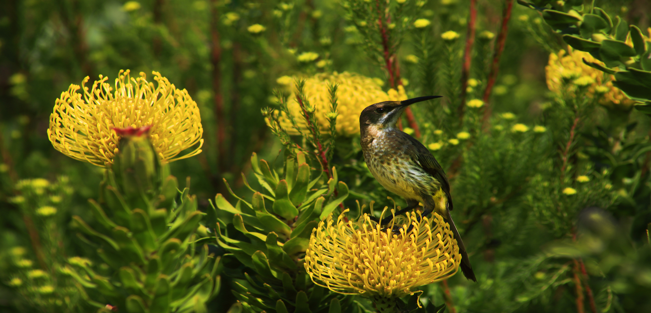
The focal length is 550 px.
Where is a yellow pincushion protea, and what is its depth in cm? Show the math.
Pixel: (381, 255)
Opposite edges: (306, 259), (458, 252)
Span in the image = √((458 - 306)² + (259 - 252)²) = 152 px
True span ≈ 10.1 cm
Depth = focal length · true span / span in the image = 550 · 10.1 / 152 = 36.5 cm
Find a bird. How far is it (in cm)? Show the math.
Pixel: (407, 167)
Opposite edges: (370, 106), (476, 280)
Span in the image = √((476 - 370)² + (280 - 106)²) = 204 px
True span ≈ 15.9 cm
Depth = focal length · true span / span in the image = 550 · 15.9 / 204 = 42.9 cm
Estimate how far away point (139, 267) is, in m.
0.312
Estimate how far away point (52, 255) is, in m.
0.610
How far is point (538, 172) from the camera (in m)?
0.519
